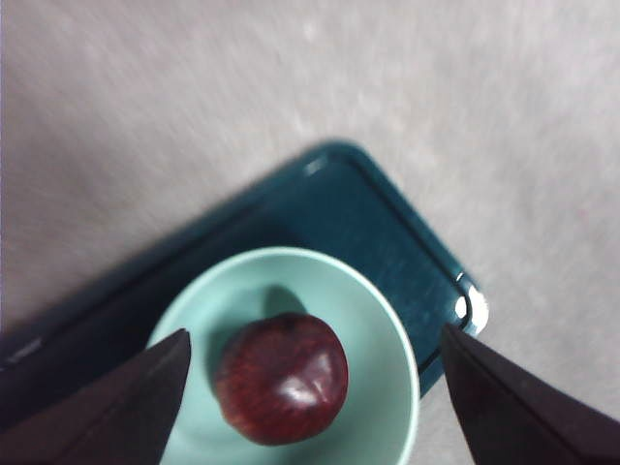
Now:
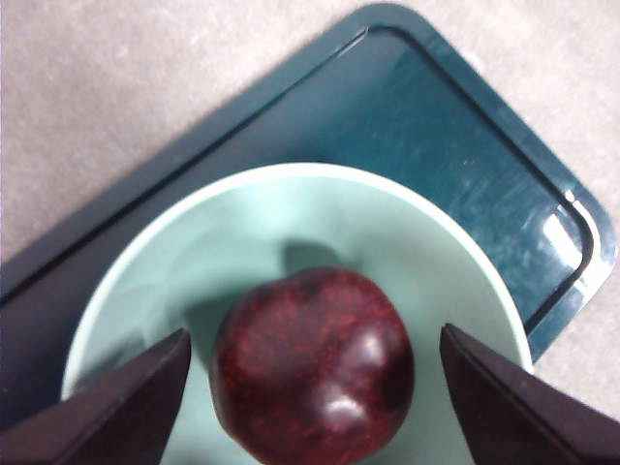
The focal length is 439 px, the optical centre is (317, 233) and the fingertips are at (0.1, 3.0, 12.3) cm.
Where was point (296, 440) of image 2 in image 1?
[277, 413]
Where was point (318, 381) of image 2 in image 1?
[292, 378]
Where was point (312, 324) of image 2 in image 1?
[290, 344]
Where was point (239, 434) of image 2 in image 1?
[241, 410]
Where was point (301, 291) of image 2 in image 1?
[283, 325]
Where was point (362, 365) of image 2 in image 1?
[318, 370]
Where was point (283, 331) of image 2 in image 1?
[273, 347]
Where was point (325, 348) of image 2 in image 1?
[297, 360]
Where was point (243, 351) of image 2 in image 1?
[248, 358]
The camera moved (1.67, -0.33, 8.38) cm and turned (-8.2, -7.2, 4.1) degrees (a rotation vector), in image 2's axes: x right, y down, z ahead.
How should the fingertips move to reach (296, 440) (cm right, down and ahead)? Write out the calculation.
Same point in image 1: (277, 413)
Lens distortion: small
Without the rotation = (277, 413) rotated by (8.2, 7.2, -4.1) degrees = (343, 343)
Parallax in y = 343 - 440 = -97 px
Pixels from centre = 343 - 233 = 110 px
Depth = (focal length * move down - pixels from centre * move ahead) / parallax = (439 * (-0.33) - 110 * 8.38) / (-97) = (-144.87 - 921.8) / (-97) = -1066.67 / (-97) = 11.0 cm
Right of the camera = (x - centre x) * depth / focal length = (296 - 317) * 11.0 / 439 = -0.5 cm
Down from the camera = (y - centre y) * depth / focal length = (440 - 233) * 11.0 / 439 = 5.2 cm
Offset = (right, down, depth) - fingertips = (-0.5, 5.2, 11.0) - (0.1, 3.0, 12.3) = (-0.6, 2.2, -1.3) cm
Between the fingers? maybe
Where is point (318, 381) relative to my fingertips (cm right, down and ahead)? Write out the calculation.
Same point in image 1: (292, 378)
Lens distortion: small
Without the rotation = (292, 378) rotated by (8.2, 7.2, -4.1) degrees = (355, 311)
Parallax in y = 311 - 381 = -70 px
Pixels from centre = 311 - 233 = 78 px
Depth = (focal length * move down - pixels from centre * move ahead) / parallax = (439 * (-0.33) - 78 * 8.38) / (-70) = (-144.87 - 653.64) / (-70) = -798.51 / (-70) = 11.4 cm
Right of the camera = (x - centre x) * depth / focal length = (318 - 317) * 11.4 / 439 = 0.0 cm
Down from the camera = (y - centre y) * depth / focal length = (381 - 233) * 11.4 / 439 = 3.8 cm
Offset = (right, down, depth) - fingertips = (0.0, 3.8, 11.4) - (0.1, 3.0, 12.3) = (-0.1, 0.8, -0.9) cm
Between the fingers? yes
